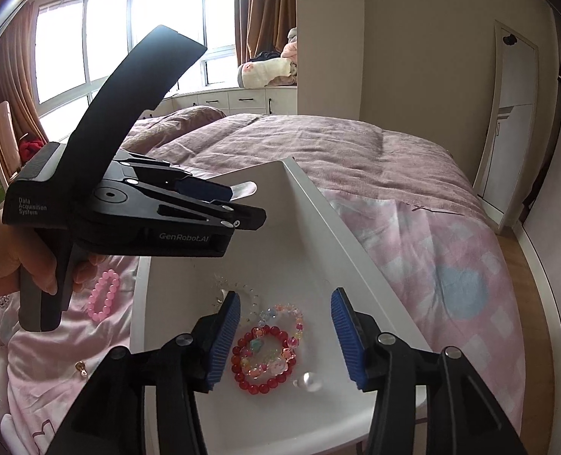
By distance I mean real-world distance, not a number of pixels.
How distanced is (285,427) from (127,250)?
191 millimetres

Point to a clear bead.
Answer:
[310,381]

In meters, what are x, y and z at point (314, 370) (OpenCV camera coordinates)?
(0.031, 0.134, 0.186)

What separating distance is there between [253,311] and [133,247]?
0.582 ft

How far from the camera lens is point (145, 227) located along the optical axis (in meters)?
0.086

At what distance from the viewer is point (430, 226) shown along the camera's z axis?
0.953 ft

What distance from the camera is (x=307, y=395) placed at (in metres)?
0.169

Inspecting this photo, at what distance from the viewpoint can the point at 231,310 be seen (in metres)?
0.098

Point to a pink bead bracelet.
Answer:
(104, 294)

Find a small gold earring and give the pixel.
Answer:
(81, 368)

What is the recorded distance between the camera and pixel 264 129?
0.714 meters

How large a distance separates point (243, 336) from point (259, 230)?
16.1 centimetres

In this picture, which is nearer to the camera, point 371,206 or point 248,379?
point 248,379

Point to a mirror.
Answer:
(510, 108)

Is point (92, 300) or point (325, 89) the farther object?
point (325, 89)

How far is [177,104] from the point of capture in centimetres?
197.5

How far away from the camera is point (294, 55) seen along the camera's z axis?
4.555 feet

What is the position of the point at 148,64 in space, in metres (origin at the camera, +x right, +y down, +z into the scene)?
(-0.053, -0.066, 0.065)

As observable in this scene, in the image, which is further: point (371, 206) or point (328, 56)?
point (328, 56)

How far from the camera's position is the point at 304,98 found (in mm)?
1237

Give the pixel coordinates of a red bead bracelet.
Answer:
[264,358]

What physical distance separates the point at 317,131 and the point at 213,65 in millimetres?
2377

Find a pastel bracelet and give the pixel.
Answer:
(287, 320)
